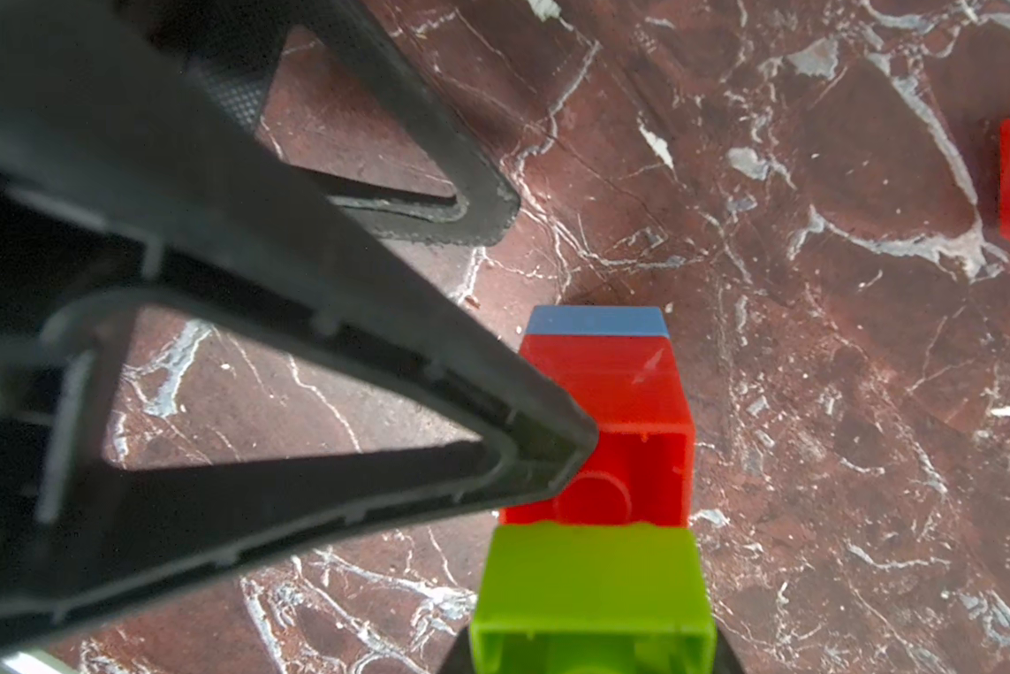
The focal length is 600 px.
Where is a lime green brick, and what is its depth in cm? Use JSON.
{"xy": [592, 624], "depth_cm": 7.6}
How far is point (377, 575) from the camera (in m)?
0.225
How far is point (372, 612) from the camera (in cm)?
23.0
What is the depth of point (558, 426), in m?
0.084
